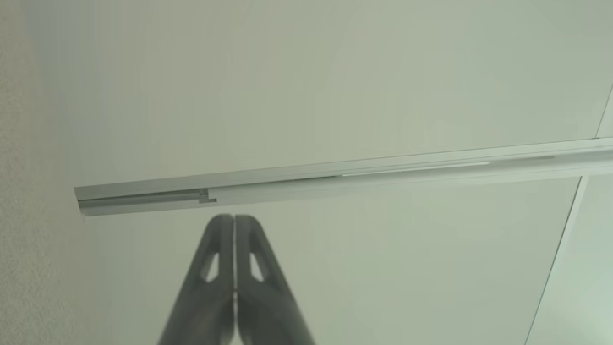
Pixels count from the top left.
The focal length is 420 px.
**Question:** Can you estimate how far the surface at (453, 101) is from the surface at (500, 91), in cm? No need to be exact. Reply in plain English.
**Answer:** The distance of the surface at (500, 91) from the surface at (453, 101) is about 7 cm.

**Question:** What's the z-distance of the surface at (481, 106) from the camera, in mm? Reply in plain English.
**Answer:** The estimated depth of the surface at (481, 106) from the camera is 652 mm.

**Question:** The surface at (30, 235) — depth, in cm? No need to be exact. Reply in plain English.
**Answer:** The surface at (30, 235) has a depth from the camera of 28 cm.

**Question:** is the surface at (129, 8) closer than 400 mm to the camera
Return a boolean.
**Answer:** false

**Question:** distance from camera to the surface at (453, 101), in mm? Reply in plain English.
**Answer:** The surface at (453, 101) is at a depth of 639 mm.

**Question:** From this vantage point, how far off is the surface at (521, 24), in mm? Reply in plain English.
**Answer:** In camera coordinates, the surface at (521, 24) has a depth of 602 mm.

